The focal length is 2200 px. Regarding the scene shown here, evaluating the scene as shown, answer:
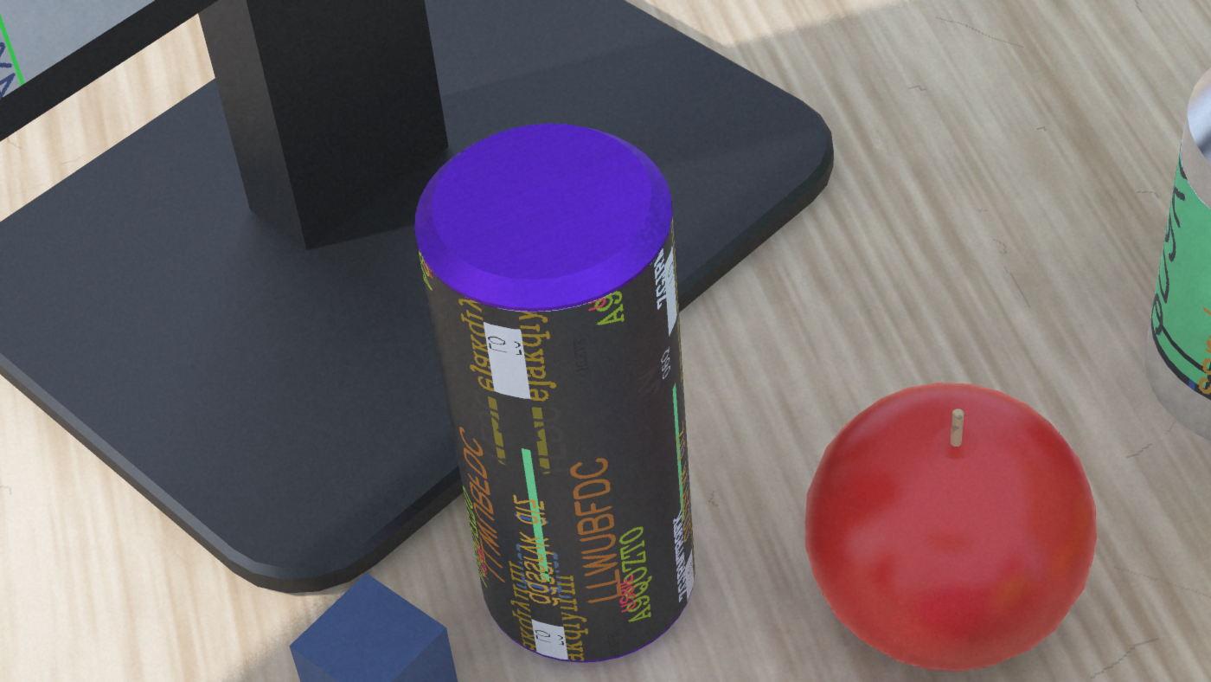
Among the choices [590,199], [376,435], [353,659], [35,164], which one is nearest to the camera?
[590,199]

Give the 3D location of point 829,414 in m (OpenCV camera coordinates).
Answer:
(0.059, 0.019, 0.578)

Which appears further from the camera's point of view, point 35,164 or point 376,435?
point 35,164

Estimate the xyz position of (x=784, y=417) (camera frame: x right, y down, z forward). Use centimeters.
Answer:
(4.7, 2.0, 57.9)

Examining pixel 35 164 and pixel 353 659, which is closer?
pixel 353 659

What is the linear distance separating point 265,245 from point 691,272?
12.1 centimetres

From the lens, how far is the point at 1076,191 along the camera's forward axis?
2.056 ft

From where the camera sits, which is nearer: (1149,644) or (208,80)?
(1149,644)

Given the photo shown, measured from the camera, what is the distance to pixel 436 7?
68.5 centimetres

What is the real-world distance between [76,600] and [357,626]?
0.09 m

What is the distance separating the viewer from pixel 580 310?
1.428 ft

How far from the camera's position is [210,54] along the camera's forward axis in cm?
58.6

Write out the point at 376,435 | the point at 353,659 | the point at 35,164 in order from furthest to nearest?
1. the point at 35,164
2. the point at 376,435
3. the point at 353,659

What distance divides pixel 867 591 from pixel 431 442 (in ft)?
0.43

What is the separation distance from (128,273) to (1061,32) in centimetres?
28.9

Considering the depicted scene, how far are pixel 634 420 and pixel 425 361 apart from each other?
13.2 cm

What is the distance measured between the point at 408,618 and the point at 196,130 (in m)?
0.20

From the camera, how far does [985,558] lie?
0.48 m

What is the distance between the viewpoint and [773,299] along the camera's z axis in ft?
1.99

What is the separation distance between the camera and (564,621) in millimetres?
515

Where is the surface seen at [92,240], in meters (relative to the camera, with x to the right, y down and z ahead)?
(-0.146, -0.029, 0.626)

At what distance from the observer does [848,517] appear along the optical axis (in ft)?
1.62

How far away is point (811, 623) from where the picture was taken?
1.756 feet
